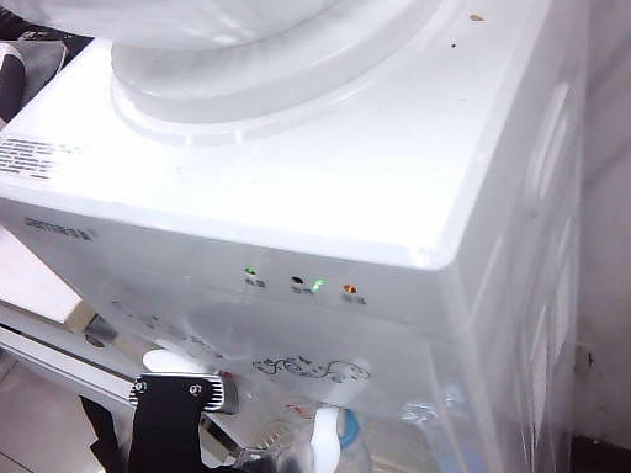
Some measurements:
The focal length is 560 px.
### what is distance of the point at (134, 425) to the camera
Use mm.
roughly 356mm

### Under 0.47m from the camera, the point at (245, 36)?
yes

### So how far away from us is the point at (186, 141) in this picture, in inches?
roughly 10.8in

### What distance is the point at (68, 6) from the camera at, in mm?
roughly 211mm

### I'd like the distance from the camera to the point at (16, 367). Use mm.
roughly 1671mm

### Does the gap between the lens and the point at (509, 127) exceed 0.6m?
no

